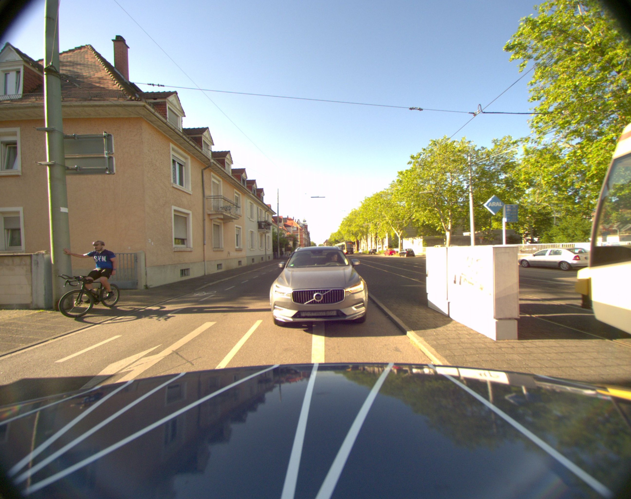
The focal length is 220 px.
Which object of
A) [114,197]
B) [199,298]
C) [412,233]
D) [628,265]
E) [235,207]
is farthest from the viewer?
[412,233]

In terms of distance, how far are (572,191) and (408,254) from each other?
37971mm

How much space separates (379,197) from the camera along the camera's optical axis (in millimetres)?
46545

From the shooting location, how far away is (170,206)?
431 inches

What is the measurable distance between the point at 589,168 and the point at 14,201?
57.2ft

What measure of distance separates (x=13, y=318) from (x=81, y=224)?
504 cm

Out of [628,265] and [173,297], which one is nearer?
[628,265]

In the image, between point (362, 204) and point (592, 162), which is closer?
point (592, 162)

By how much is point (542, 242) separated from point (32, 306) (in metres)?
40.5

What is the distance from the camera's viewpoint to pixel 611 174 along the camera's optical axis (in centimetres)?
294

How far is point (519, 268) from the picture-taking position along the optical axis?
3.16m

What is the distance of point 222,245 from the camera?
54.9 feet

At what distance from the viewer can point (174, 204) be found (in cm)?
1125

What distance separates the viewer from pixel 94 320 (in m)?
5.78

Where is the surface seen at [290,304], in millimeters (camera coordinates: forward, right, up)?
(3829, -455, -899)

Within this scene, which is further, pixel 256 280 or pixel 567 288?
pixel 256 280

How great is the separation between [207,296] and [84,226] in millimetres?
6042

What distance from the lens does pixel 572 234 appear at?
11.2ft

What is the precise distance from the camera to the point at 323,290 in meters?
3.92

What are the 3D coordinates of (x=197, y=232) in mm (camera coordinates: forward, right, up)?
(13288, -7179, 1172)

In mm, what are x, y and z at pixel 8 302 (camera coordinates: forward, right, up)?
(5807, -8079, -1311)

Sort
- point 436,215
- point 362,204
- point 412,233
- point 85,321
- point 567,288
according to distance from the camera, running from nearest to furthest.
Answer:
point 567,288 < point 85,321 < point 436,215 < point 362,204 < point 412,233

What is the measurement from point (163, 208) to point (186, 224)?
2.08 meters
